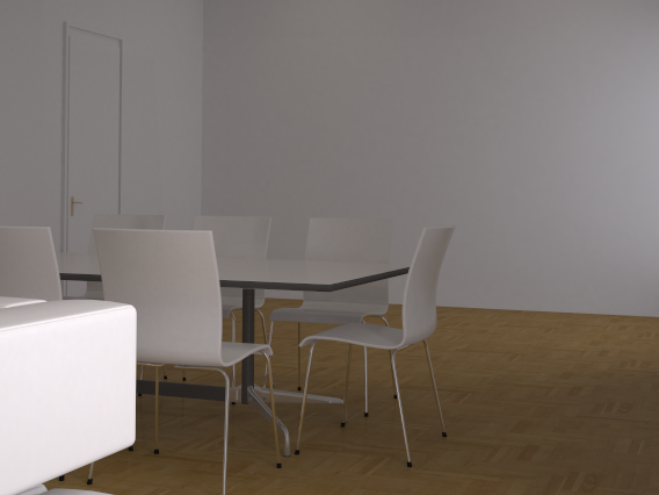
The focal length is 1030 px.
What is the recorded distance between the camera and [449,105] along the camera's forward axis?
9731 mm

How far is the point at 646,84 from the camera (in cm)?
909

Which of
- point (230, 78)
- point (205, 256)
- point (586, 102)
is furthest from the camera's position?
point (230, 78)

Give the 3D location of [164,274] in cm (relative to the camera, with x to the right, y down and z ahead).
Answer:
(-58, 9, 359)

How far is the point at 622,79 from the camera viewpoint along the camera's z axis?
9156mm

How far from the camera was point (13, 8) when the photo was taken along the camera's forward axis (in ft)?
24.6

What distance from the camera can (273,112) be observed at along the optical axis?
34.0 feet

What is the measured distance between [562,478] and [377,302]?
5.53 feet

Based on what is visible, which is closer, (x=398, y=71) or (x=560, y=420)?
(x=560, y=420)

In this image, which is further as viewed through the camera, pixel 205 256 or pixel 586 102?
pixel 586 102

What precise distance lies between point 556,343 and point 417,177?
2.89 metres

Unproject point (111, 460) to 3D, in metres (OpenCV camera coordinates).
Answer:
(-0.86, 0.83, 4.10)

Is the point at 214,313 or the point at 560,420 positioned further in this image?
the point at 560,420

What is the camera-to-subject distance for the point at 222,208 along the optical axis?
10.6 meters

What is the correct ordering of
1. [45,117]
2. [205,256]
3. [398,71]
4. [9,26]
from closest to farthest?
[205,256]
[9,26]
[45,117]
[398,71]

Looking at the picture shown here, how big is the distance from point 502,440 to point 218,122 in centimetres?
674

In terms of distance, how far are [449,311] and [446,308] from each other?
0.93 feet

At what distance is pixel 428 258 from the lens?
4.14 m

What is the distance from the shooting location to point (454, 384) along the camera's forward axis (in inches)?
229

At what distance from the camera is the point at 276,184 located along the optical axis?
34.1 feet

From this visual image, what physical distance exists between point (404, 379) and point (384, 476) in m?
2.06

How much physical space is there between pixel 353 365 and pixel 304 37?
4761 millimetres

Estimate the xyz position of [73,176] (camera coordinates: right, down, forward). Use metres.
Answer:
(-2.13, -0.60, 8.54)
